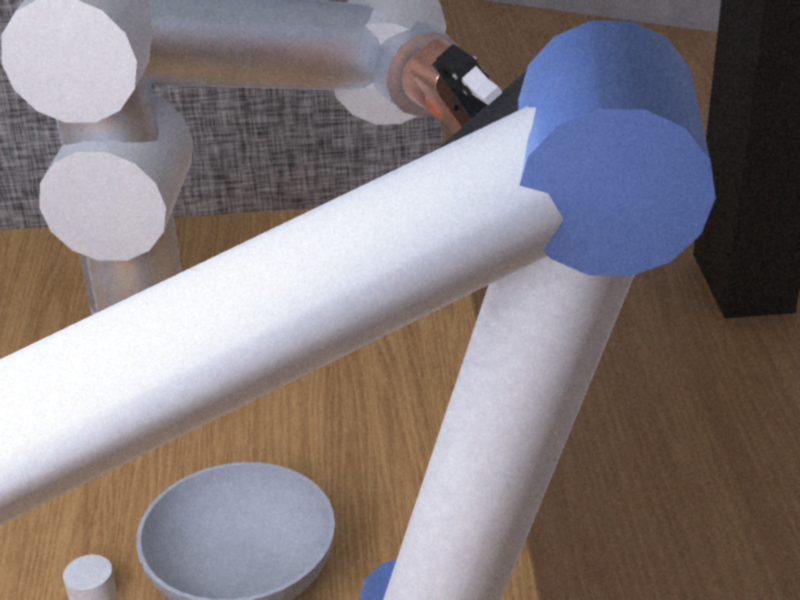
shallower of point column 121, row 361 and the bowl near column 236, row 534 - Point column 121, row 361.
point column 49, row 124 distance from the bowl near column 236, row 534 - 0.65 metres.
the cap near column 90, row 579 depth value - 0.89 metres.
